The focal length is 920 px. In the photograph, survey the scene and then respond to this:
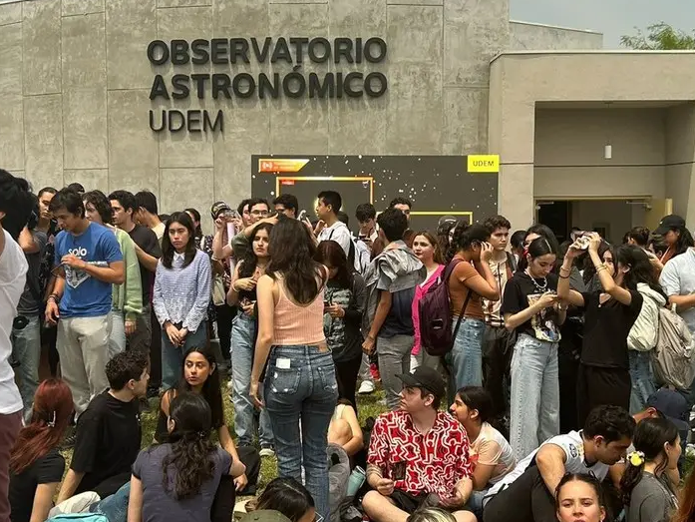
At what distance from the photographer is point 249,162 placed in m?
19.9

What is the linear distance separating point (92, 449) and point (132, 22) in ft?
52.2

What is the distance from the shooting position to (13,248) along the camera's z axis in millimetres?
3867

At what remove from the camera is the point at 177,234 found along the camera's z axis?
7630mm

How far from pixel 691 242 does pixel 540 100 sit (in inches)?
461

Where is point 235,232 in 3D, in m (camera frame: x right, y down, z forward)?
(-1.32, -0.34, 10.88)

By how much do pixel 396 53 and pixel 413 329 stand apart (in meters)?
13.1

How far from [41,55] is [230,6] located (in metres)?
4.56

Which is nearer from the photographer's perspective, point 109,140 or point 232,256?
point 232,256

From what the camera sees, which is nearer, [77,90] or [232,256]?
[232,256]

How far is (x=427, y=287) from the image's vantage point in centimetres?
724

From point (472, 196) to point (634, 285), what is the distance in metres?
11.6

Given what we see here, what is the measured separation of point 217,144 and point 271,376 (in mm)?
15145

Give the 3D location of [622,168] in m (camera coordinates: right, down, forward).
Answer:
(6.15, -2.08, 20.89)

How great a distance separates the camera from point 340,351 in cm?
775

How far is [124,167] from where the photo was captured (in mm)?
19956

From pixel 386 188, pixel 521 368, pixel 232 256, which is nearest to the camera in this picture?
pixel 521 368

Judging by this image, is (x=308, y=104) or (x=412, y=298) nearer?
(x=412, y=298)

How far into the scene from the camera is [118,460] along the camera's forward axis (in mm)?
5493

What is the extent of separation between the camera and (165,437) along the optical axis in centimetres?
580

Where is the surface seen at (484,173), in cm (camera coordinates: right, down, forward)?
(273, -177, 1861)

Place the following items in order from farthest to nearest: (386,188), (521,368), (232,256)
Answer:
1. (386,188)
2. (232,256)
3. (521,368)

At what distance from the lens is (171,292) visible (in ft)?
25.3
